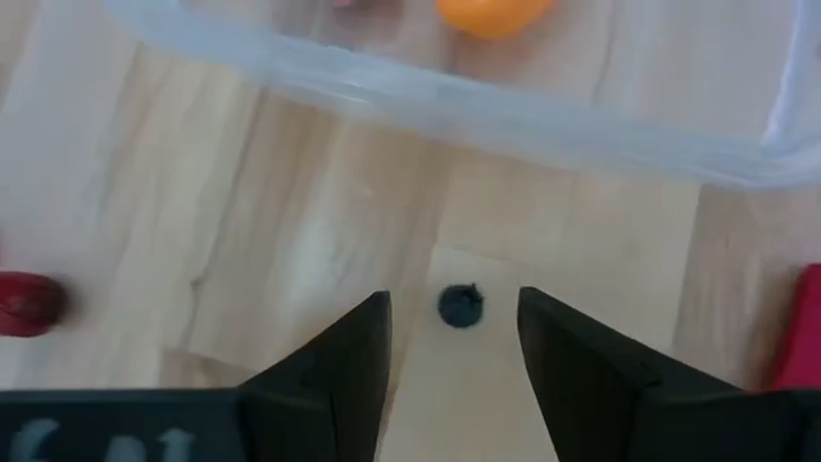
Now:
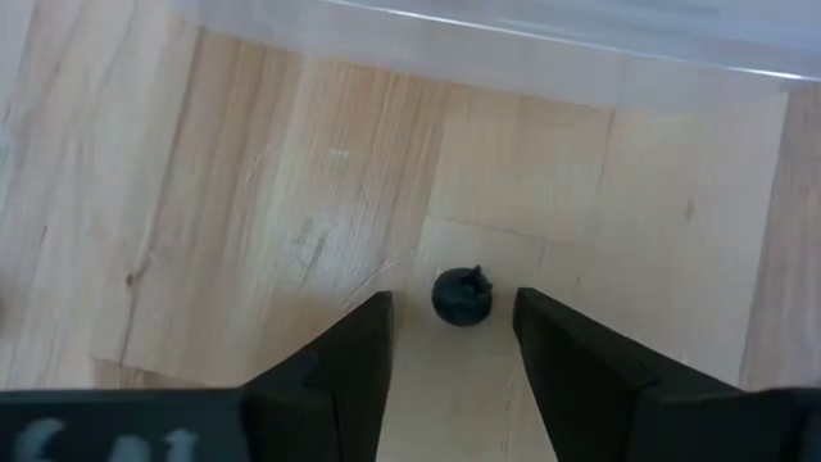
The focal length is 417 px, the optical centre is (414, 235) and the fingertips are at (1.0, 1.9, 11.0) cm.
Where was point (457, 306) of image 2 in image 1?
[457, 312]
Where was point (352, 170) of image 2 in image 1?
[377, 205]
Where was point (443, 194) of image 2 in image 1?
[448, 228]
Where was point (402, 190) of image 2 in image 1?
[417, 223]
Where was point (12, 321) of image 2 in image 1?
[91, 316]
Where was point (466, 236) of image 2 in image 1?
[464, 261]
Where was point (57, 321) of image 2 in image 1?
[130, 316]
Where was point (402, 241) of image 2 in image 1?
[415, 263]
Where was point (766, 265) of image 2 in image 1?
[686, 293]
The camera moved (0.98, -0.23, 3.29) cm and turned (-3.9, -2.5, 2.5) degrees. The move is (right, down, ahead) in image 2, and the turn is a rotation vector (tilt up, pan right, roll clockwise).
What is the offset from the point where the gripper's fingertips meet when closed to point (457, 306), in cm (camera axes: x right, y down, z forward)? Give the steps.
Same point in image 1: (457, 312)
Lens distortion: small
Corrected for the turn = (457, 312) rotated by (3.9, 2.5, -2.5) degrees = (478, 281)
Disparity in y = 281 - 306 = -25 px
Pixels from centre = 281 - 235 = 46 px
Depth = (focal length * move down - pixels from centre * move ahead) / disparity = (417 * (-0.23) - 46 * 3.29) / (-25) = (-95.91 - 151.34) / (-25) = -247.25 / (-25) = 9.9 cm
Right of the camera = (x - centre x) * depth / focal length = (457 - 414) * 9.9 / 417 = 1.0 cm
Down from the camera = (y - centre y) * depth / focal length = (306 - 235) * 9.9 / 417 = 1.7 cm
Offset = (right, down, depth) - fingertips = (1.0, 1.7, 9.9) - (1.0, 1.9, 11.0) = (0.0, -0.2, -1.1) cm
Would closing now pinch that exact spot? yes
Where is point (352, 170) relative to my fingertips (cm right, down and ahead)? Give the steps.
Same point in image 1: (377, 205)
Lens distortion: small
Corrected for the turn = (377, 205) rotated by (3.9, 2.5, -2.5) degrees = (393, 178)
Disparity in x = 393 - 352 = 41 px
Pixels from centre = 393 - 414 = -21 px
Depth = (focal length * move right - pixels from centre * move ahead) / disparity = (417 * 0.98 - (-21) * 3.29) / 41 = (408.66 - (-69.09)) / 41 = 477.75 / 41 = 11.7 cm
Right of the camera = (x - centre x) * depth / focal length = (352 - 414) * 11.7 / 417 = -1.7 cm
Down from the camera = (y - centre y) * depth / focal length = (170 - 235) * 11.7 / 417 = -1.8 cm
Offset = (right, down, depth) - fingertips = (-1.7, -1.8, 11.7) - (1.0, 1.9, 11.0) = (-2.7, -3.7, 0.7) cm
Would closing now pinch that exact spot? no
